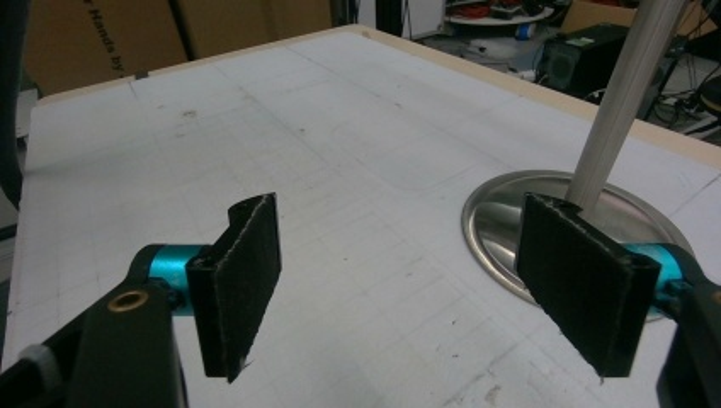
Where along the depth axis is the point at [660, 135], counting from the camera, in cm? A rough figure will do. 35 cm
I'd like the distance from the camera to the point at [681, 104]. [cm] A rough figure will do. 158 cm
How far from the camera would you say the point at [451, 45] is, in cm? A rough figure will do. 236 cm
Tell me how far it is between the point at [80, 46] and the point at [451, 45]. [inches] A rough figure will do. 77 in
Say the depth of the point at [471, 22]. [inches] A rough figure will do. 92 in
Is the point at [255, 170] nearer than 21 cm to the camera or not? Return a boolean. False
